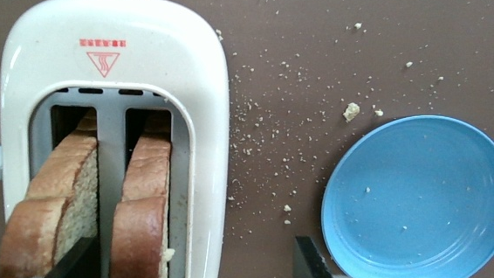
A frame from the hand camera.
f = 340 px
Prompt: Give me the range from the camera to the bread slice at (140, 232). (Unit: m) Roughly is fine. Format: JSON
Response: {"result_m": 0.13}

Prompt: lateral offset of the blue plate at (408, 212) from the end effector's fingertips. (Unit: m) Roughly is fine. Format: JSON Use signs: + is right.
Response: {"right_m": 0.22}

Prompt: How far above or below the gripper's pointing line does the bread slice at (140, 232) sit in the in-hand camera (m)? Roughly is fine. Format: JSON Use signs: + is up.
Response: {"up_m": 0.02}

Prompt: By how much should the gripper move forward to bring its tips level with the blue plate (m)? Roughly is fine. Format: JSON
Response: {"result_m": 0.20}

